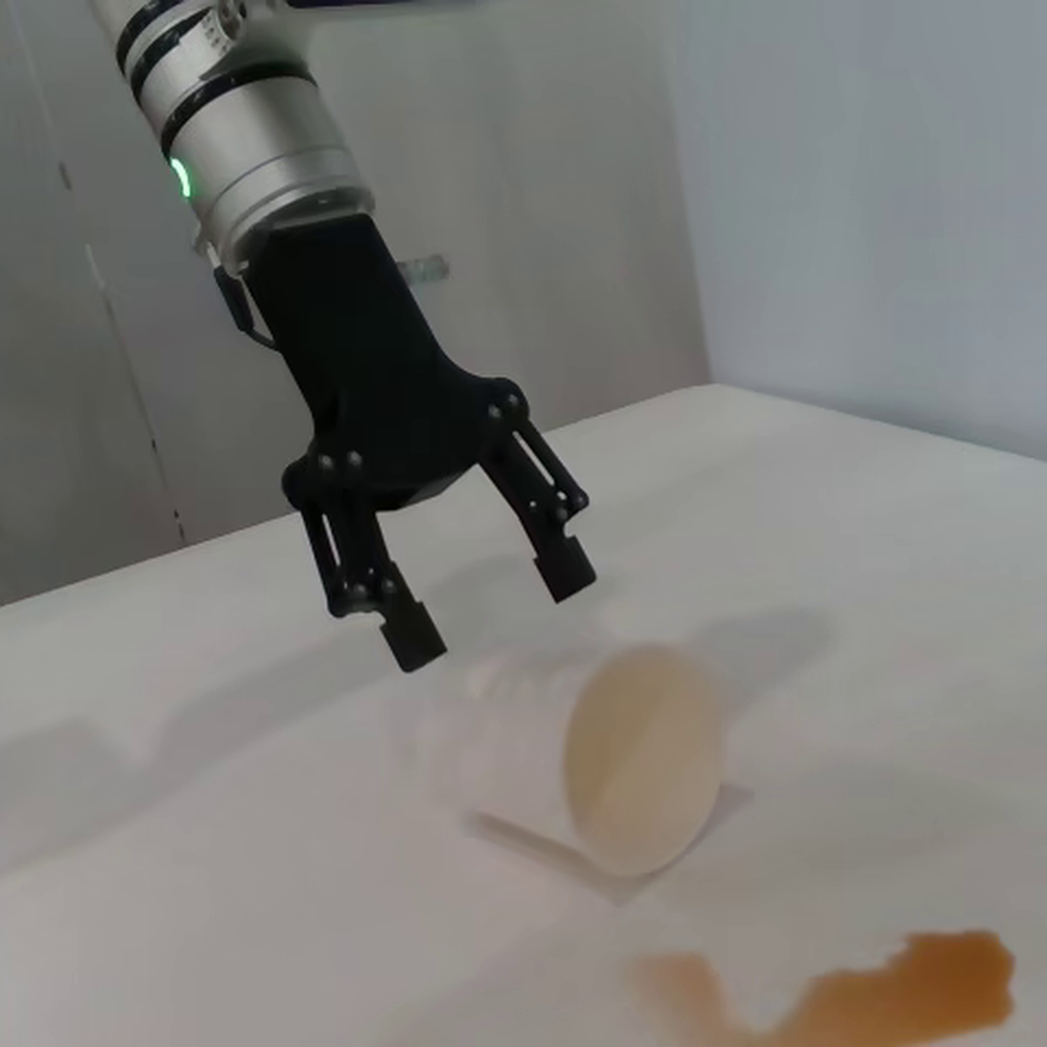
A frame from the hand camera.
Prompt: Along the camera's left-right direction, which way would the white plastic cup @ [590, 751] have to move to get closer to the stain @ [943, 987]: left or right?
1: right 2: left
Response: 1

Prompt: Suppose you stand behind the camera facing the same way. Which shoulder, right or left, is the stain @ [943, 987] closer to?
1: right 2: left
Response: 1

